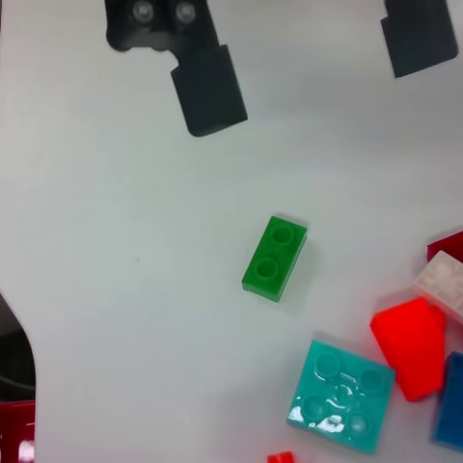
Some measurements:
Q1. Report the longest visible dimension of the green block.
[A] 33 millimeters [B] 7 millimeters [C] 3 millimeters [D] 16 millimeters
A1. A

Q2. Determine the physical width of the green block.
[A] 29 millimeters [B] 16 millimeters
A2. B

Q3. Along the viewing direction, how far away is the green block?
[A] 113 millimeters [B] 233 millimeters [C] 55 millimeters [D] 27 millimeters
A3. B

